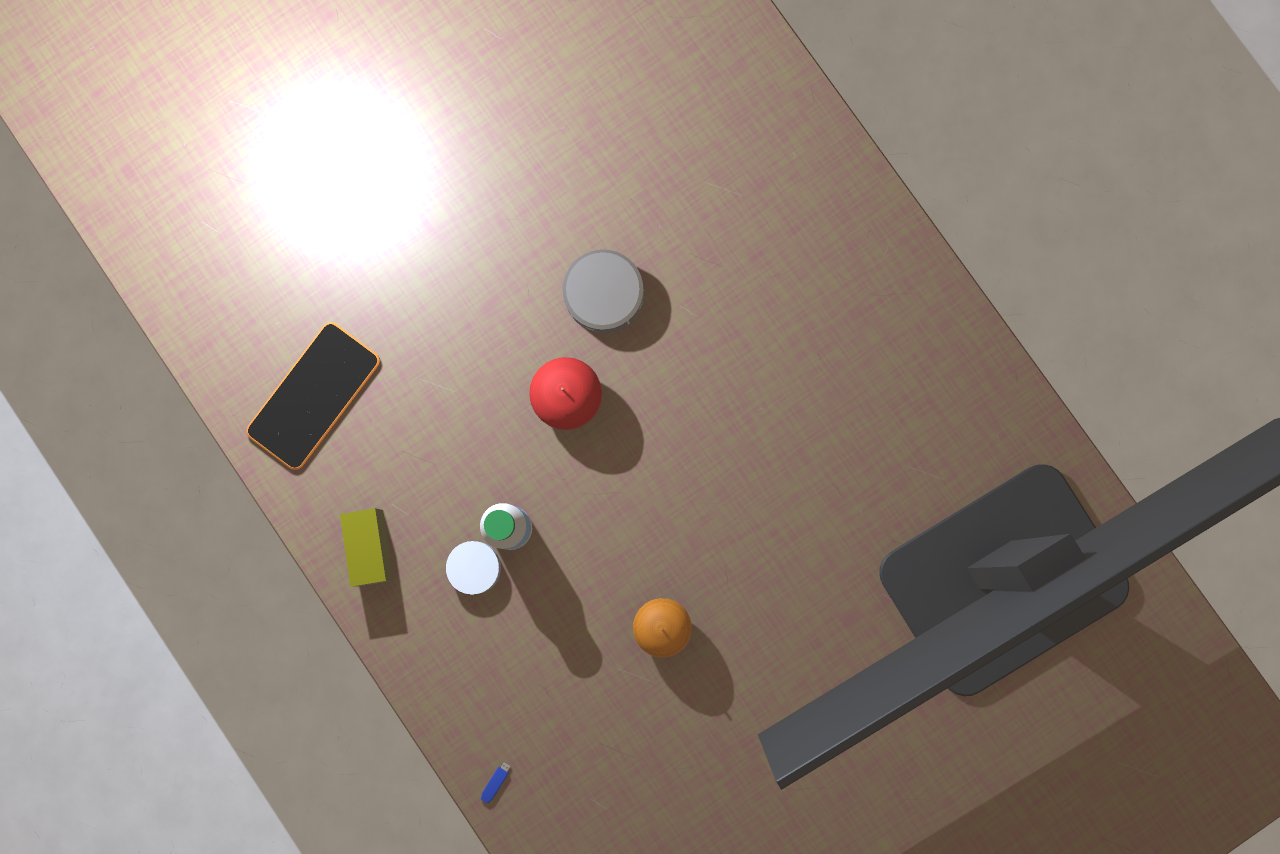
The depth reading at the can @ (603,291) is 1.71 metres.
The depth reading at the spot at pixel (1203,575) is 2.36 metres.
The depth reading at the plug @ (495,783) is 1.70 metres.
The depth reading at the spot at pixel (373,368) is 1.74 metres.
